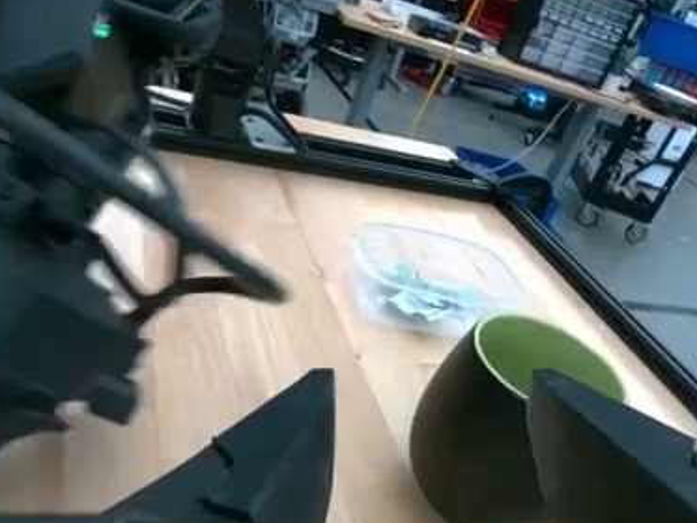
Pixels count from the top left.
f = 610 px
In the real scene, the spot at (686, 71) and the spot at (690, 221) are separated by 4.5 feet, point to point.
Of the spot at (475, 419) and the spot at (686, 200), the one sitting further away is the spot at (686, 200).
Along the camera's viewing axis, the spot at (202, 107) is 2.0 feet out.
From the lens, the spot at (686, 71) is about 9.8 feet away.
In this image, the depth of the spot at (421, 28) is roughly 7.6 feet.
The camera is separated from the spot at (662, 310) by 8.7 feet.
